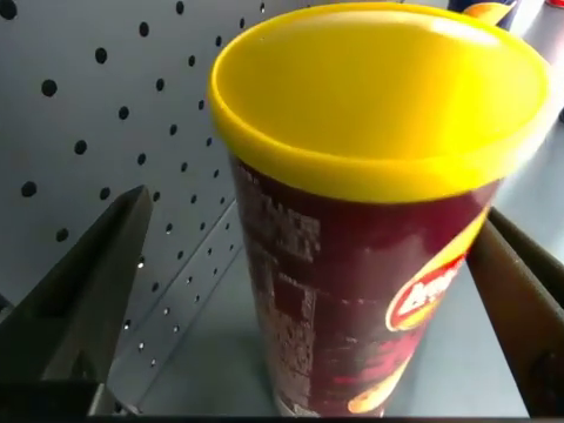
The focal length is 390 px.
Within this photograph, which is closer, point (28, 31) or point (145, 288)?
point (28, 31)

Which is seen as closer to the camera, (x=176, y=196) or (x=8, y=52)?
(x=8, y=52)

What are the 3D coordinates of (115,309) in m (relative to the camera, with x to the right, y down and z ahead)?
(-0.041, 0.024, 0.094)

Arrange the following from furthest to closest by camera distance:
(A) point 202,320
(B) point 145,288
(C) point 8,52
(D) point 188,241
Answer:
(A) point 202,320
(D) point 188,241
(B) point 145,288
(C) point 8,52

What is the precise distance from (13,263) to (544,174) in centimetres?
40.4

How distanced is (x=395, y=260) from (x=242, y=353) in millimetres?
206

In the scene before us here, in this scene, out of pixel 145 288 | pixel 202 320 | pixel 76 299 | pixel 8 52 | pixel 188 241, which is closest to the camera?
pixel 76 299

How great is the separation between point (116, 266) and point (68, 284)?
13 millimetres

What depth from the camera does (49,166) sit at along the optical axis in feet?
0.46

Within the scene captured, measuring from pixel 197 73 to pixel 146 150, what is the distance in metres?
0.05

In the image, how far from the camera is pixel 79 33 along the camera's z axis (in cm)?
13.9

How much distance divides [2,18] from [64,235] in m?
0.08

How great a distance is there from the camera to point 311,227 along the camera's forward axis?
0.07 metres

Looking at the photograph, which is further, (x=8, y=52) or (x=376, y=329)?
(x=8, y=52)

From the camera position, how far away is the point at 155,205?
19.7cm

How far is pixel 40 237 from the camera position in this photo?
0.475 feet

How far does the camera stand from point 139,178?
0.598 ft

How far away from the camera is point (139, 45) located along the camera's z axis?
165mm

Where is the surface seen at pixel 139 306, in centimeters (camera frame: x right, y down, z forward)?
(-7.6, 5.1, 20.4)

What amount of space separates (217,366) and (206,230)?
0.09 meters

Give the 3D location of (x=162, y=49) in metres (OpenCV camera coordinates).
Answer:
(-0.054, -0.074, 0.177)

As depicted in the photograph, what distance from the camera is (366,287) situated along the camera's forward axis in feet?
0.28

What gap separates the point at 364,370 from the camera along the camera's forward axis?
0.12m
